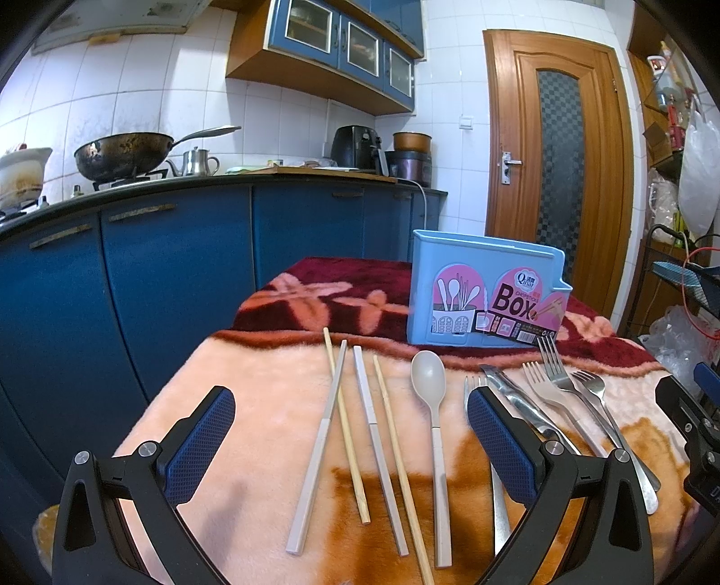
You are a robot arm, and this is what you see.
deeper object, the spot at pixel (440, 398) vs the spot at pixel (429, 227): the spot at pixel (429, 227)
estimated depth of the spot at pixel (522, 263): 23 cm
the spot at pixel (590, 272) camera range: 107 cm
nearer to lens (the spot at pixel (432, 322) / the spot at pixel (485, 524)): the spot at pixel (485, 524)
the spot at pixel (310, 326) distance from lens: 31 cm
